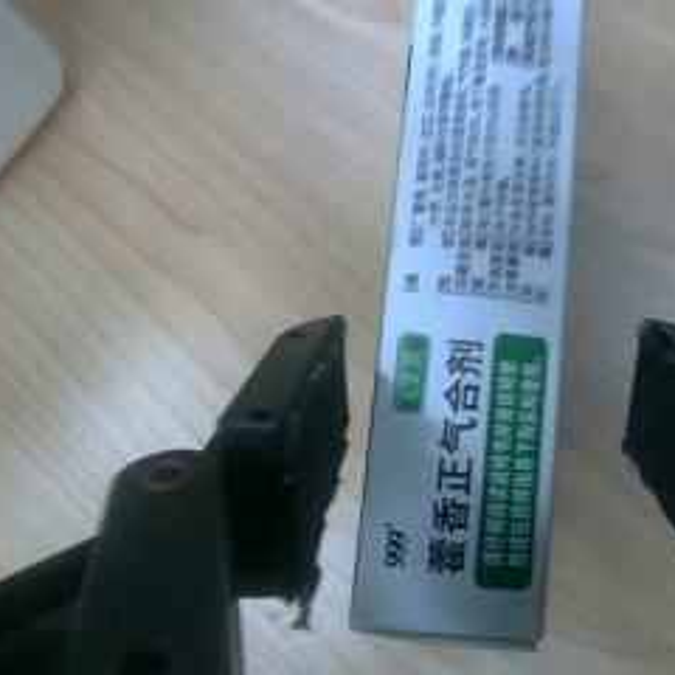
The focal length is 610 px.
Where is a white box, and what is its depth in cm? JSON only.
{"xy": [468, 358], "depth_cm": 9.0}
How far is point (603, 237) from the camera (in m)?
0.187
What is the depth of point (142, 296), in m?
0.188
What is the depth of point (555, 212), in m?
0.093
